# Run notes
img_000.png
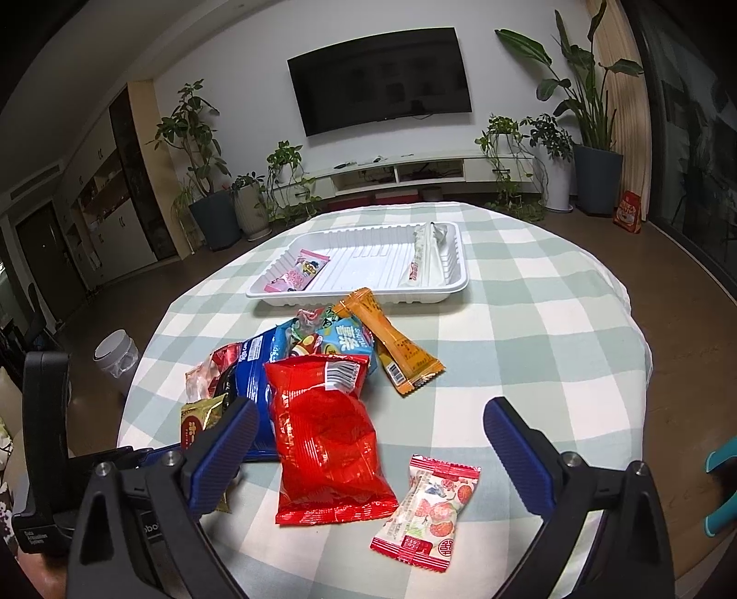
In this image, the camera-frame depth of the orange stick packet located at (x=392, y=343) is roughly 24 cm.
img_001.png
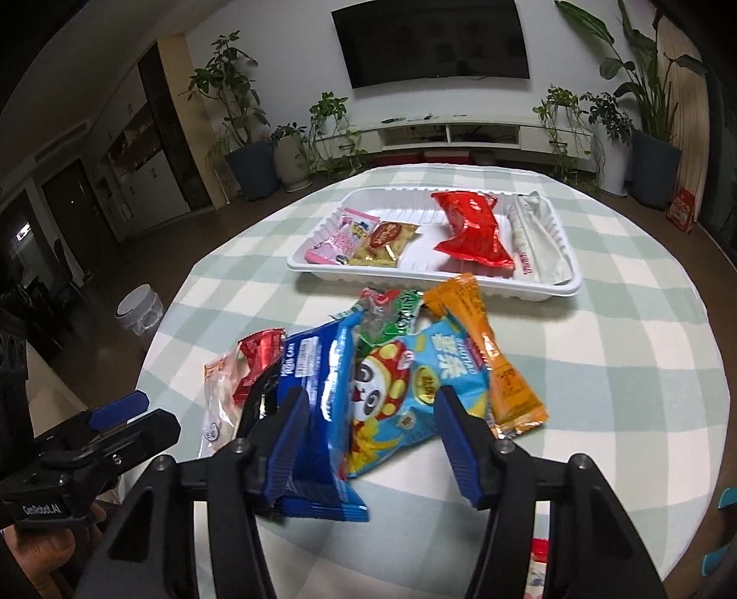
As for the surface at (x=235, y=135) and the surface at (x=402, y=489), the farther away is the surface at (x=235, y=135).
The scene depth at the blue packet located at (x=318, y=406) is 13 cm.
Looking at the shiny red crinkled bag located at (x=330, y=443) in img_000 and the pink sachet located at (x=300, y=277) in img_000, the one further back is the pink sachet.
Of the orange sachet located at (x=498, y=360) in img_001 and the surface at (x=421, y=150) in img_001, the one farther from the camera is the surface at (x=421, y=150) in img_001.
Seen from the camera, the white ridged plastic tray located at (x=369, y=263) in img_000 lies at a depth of 41 cm.
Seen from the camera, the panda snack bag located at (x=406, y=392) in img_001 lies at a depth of 14 cm.
